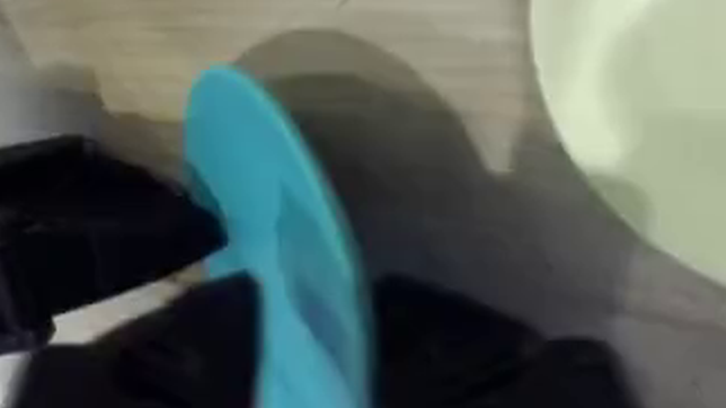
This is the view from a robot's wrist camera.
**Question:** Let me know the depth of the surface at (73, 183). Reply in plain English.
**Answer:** The picture puts the surface at (73, 183) at a depth of 10.3 inches.

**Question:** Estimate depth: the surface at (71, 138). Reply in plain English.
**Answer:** In camera coordinates, the surface at (71, 138) has a depth of 10.9 inches.

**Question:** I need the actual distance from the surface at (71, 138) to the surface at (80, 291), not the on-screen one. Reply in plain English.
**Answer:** The straight-line distance between the surface at (71, 138) and the surface at (80, 291) is 2.8 inches.

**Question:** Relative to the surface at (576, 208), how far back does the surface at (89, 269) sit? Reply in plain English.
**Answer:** From the viewpoint, the surface at (89, 269) is farther than the surface at (576, 208) by approximately 1.3 inches.

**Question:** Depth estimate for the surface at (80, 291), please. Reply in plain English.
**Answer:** The picture puts the surface at (80, 291) at a depth of 9.0 inches.

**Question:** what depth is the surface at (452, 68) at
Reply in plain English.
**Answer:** Seen from the camera, the surface at (452, 68) lies at a depth of 7.8 inches.

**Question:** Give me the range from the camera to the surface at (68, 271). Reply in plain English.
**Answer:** The surface at (68, 271) is at a depth of 8.9 inches.

